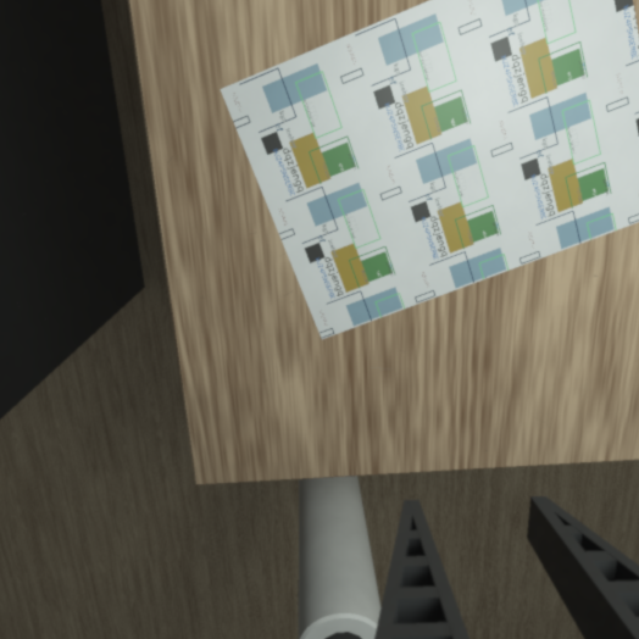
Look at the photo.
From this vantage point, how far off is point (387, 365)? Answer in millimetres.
463 millimetres
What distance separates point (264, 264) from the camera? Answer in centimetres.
43.2 centimetres
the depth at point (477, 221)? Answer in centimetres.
42.7 centimetres
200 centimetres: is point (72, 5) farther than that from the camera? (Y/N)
N
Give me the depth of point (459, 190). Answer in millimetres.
419 millimetres
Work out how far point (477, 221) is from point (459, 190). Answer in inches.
1.1 inches
